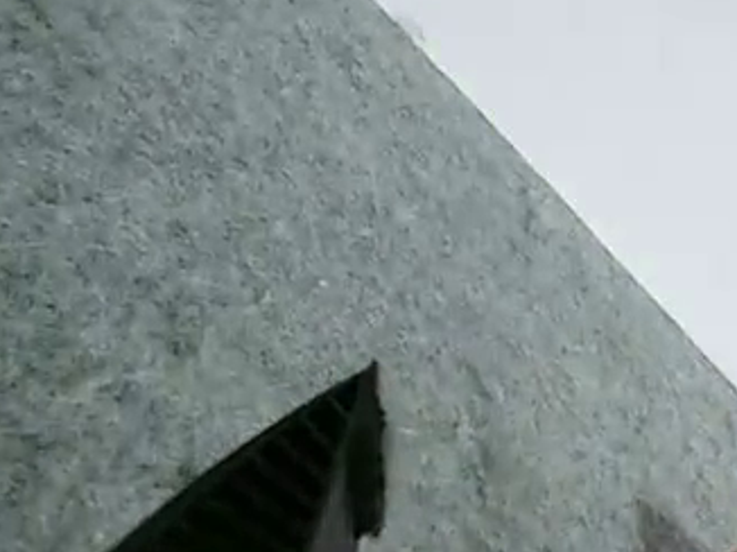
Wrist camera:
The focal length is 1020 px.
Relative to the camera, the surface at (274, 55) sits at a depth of 14.9 in.
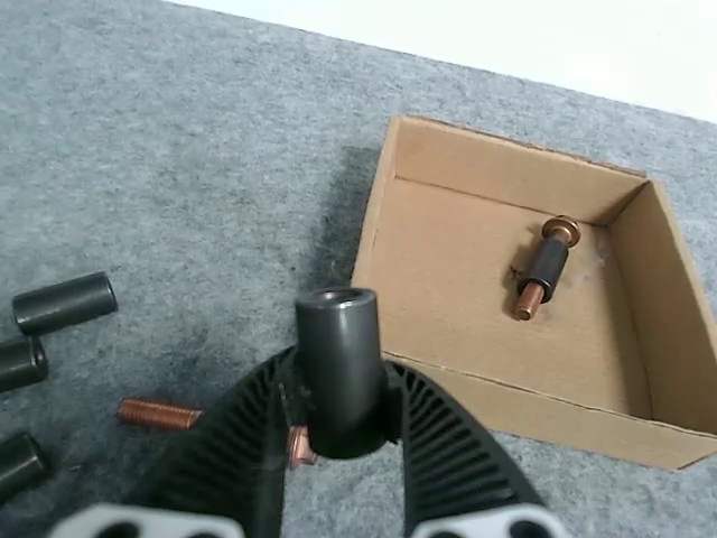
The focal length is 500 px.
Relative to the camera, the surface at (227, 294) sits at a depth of 9.0 in.
